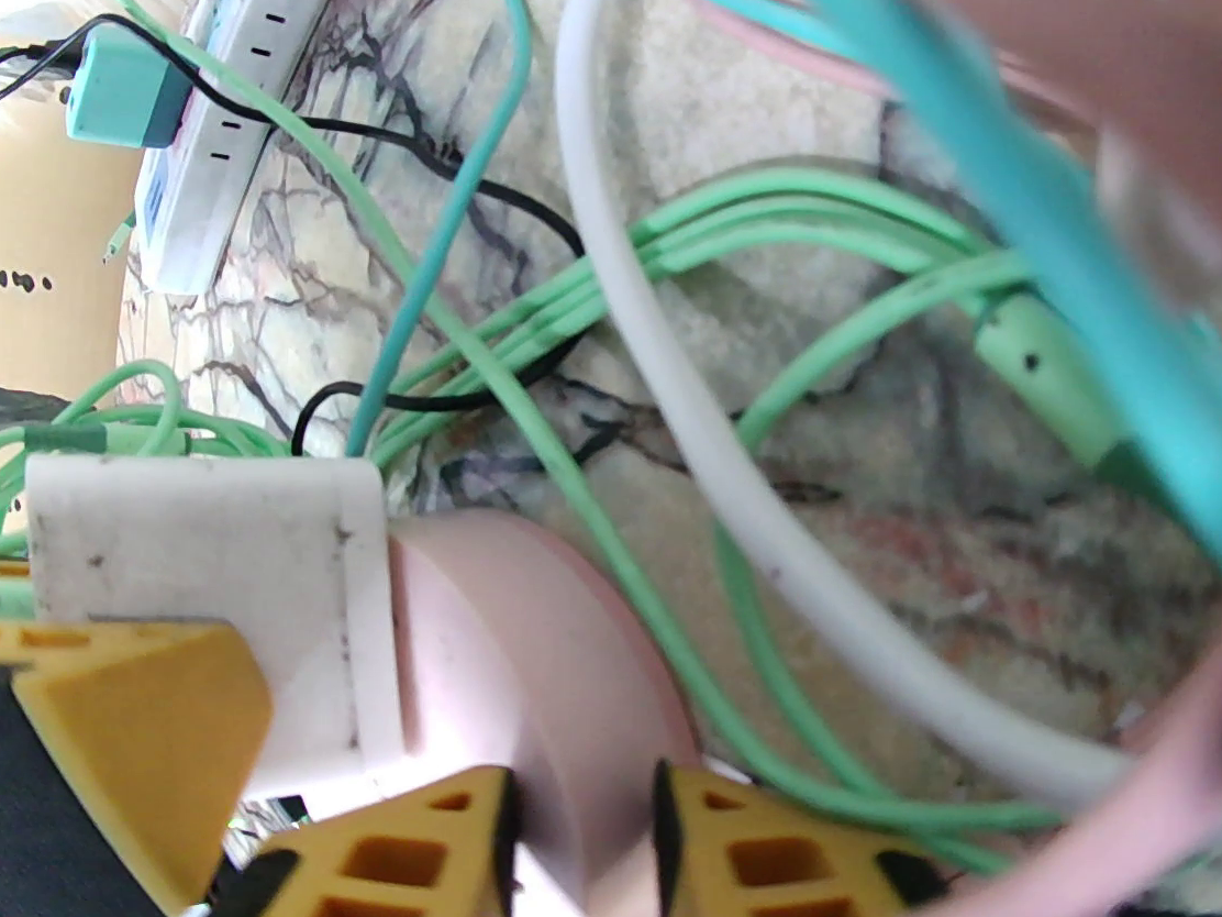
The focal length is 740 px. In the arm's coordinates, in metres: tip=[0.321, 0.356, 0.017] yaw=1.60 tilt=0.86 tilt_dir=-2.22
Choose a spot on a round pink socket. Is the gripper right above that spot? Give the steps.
Round pink socket: pixel (522, 637)
Going straight down, the gripper lands at: (611, 738)
Gap right in the picture ≈ -0.014 m
Gap up in the picture ≈ 0.012 m
Picture right, in the arm's axes = (cos(yaw), sin(yaw)) = (cos(1.60), sin(1.60)) = (-0.029, 1.000)
Picture up, in the arm's axes = (-sin(yaw), cos(yaw)) = (-1.000, -0.029)
Move = gap right × picture right + gap up × picture up = -0.014 × (-0.029, 1.000) + 0.012 × (-1.000, -0.029) = (-0.012, -0.014) m
Target = tip + move = (0.321, 0.356) + (-0.012, -0.014) = (0.309, 0.342) m
Distance to move = √((-0.012)² + (-0.014)²) = 0.018 m
Lined up (within 0.02 m)? 0.018 < 0.02, so yes
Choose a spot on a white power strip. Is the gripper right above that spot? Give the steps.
White power strip: pixel (280, 10)
Going straight down, the gripper lands at: (611, 738)
Gap right in the picture ≈ -0.152 m
Gap up in the picture ≈ 0.172 m
Picture right, in the arm's axes = (cos(yaw), sin(yaw)) = (cos(1.60), sin(1.60)) = (-0.029, 1.000)
Picture up, in the arm's axes = (-sin(yaw), cos(yaw)) = (-1.000, -0.029)
Move = gap right × picture right + gap up × picture up = -0.152 × (-0.029, 1.000) + 0.172 × (-1.000, -0.029) = (-0.168, -0.157) m
Target = tip + move = (0.321, 0.356) + (-0.168, -0.157) = (0.153, 0.199) m
Distance to move = √((-0.168)² + (-0.157)²) = 0.230 m
Lined up (within 0.02 m)? 0.230 ≥ 0.02, so no
